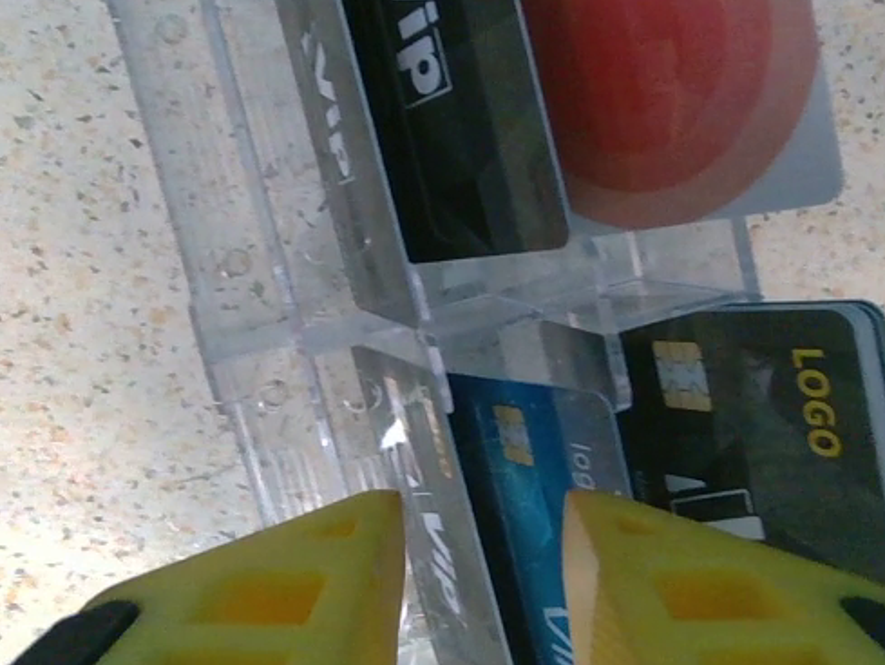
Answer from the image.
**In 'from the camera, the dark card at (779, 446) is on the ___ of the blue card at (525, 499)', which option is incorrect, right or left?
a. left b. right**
a. left

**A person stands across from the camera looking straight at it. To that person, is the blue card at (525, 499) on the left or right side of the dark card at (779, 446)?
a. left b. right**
b. right

